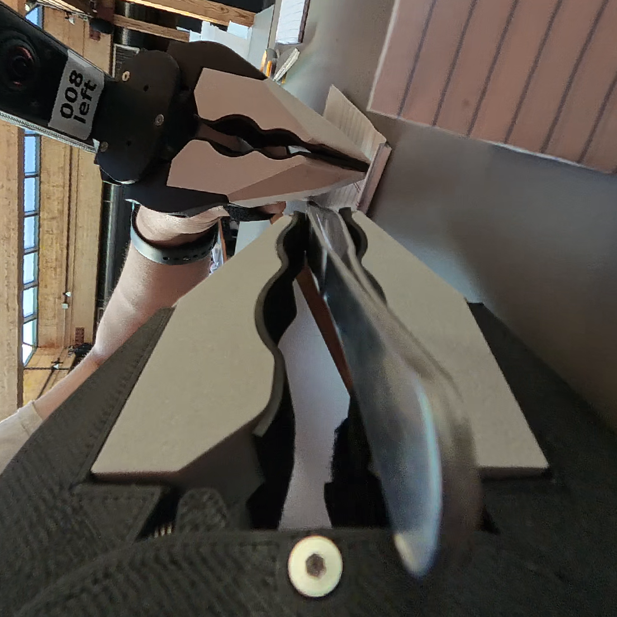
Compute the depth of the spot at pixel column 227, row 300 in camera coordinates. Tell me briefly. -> Roughly 97 mm from the viewpoint.
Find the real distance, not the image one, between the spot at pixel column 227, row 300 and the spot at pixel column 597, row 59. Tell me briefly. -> Roughly 80 mm.
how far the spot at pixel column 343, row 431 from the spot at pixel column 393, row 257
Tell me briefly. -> Around 99 mm, point to point.
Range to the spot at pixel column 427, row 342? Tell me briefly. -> Approximately 86 mm.
